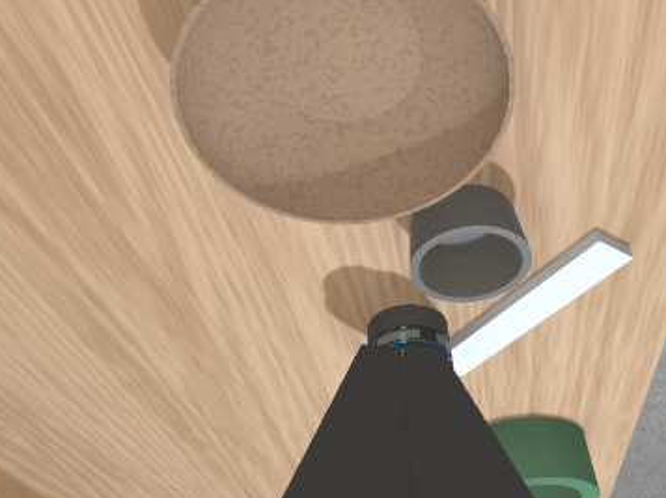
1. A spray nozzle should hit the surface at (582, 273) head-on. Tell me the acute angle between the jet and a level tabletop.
around 90°
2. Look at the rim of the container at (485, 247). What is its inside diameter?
around 5.1 cm
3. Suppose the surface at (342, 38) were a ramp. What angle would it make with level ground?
around 0°
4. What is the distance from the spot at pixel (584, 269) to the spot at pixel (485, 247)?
around 6.0 cm
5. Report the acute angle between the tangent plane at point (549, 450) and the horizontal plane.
around 90°
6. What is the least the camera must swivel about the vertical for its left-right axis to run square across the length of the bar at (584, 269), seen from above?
around 30°
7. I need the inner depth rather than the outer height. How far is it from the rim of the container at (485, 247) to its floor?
around 2.7 cm
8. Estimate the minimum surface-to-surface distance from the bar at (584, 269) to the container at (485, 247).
around 3.8 cm
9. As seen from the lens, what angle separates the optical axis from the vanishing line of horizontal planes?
around 40°
